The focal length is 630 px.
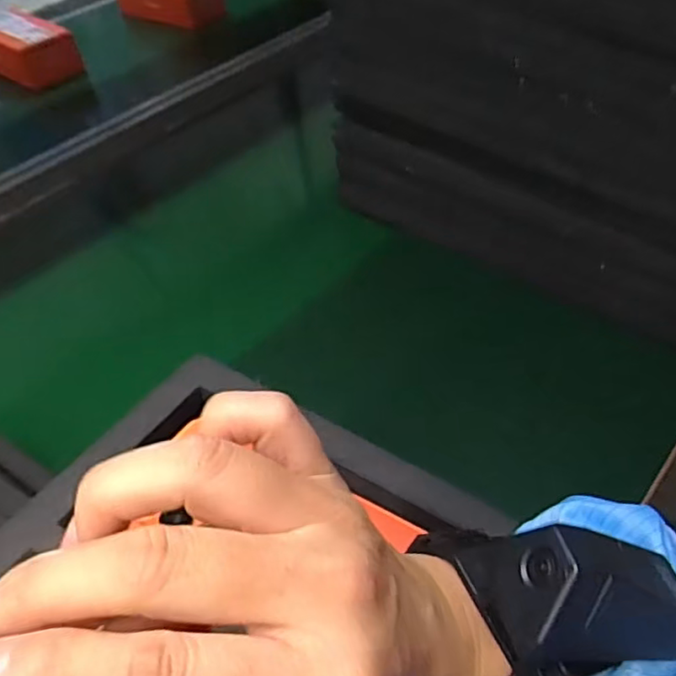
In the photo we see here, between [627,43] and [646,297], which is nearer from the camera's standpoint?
[627,43]

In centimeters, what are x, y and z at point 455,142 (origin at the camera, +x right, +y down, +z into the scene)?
(12.0, -18.6, 66.9)

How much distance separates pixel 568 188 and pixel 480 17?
16.1cm

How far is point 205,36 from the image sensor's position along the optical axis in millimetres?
1301

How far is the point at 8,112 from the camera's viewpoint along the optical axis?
1165 mm

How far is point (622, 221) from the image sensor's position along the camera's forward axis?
1.882 feet

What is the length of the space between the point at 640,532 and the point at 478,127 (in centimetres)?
50.7

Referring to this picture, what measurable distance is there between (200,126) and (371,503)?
0.85 metres

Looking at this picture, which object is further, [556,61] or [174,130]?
[174,130]

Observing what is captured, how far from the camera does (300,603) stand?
0.433 ft

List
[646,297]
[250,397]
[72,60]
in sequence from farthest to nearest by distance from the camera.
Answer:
[72,60] > [646,297] > [250,397]

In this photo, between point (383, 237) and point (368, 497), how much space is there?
499 millimetres

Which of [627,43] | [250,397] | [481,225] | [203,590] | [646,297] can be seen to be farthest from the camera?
[481,225]

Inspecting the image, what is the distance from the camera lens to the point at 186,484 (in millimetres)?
138

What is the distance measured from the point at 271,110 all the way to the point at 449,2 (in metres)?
0.49

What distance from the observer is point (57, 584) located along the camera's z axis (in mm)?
129

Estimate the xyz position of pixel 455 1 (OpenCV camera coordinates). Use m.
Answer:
(0.105, -0.281, 0.602)

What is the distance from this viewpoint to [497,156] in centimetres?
64.5

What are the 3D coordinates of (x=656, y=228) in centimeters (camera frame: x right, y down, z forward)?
(27.4, -8.9, 54.7)

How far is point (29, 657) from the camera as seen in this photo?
0.12 meters

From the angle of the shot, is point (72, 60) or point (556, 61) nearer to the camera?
point (556, 61)

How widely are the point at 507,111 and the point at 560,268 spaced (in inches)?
5.97

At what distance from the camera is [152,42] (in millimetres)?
1335
